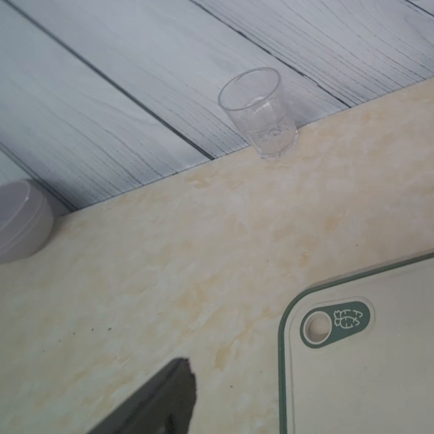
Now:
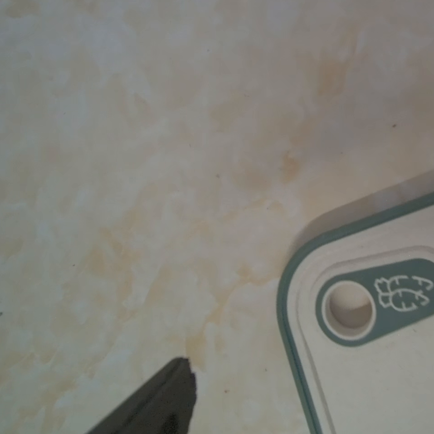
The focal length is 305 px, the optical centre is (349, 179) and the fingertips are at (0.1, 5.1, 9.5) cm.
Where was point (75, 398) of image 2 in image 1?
[127, 390]
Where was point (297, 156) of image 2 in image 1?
[309, 254]
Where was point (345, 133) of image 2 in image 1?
[333, 245]
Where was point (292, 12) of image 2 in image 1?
[321, 198]
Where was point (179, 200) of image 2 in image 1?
[243, 271]
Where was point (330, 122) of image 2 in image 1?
[328, 240]
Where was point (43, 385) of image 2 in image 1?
[111, 379]
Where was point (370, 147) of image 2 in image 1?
[344, 251]
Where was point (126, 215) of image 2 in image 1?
[212, 277]
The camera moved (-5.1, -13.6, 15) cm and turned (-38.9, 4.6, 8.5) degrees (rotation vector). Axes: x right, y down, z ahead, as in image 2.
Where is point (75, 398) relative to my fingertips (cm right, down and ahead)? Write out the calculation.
Same point in image 1: (127, 390)
Lens distortion: small
Corrected for the turn = (127, 390) rotated by (38.9, -4.6, -8.5) degrees = (154, 187)
Parallax in y = 187 − 398 = -211 px
Pixels from centre = 187 − 179 = 8 px
Depth = (focal length × move down − pixels from centre × move ahead) / parallax = (305 × (-13.6) − 8 × 15) / (-211) = (-4148 − 120) / (-211) = -4268 / (-211) = 20.2 cm
Right of the camera ≈ -18.2 cm
Down from the camera ≈ 13.5 cm
Offset = (right, down, depth) − fingertips = (-18.2, 13.5, 20.2) − (0.1, 5.1, 9.5) = (-18.3, 8.4, 10.7) cm
Would closing now pinch that exact spot? no
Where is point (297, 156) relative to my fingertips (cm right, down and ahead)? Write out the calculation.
Same point in image 1: (309, 254)
Lens distortion: small, but non-square pixels can throw off triangulation
Estimated depth ≈ 17.2 cm
Right of the camera = (x − centre x) × depth / focal length = (297 − 349) × 17.2 / 305 = -2.9 cm
Down from the camera = (y − centre y) × depth / focal length = (156 − 179) × 17.2 / 305 = -1.3 cm
Offset = (right, down, depth) − fingertips = (-2.9, -1.3, 17.2) − (0.1, 5.1, 9.5) = (-3.0, -6.4, 7.7) cm
Would closing now pinch that exact spot? no
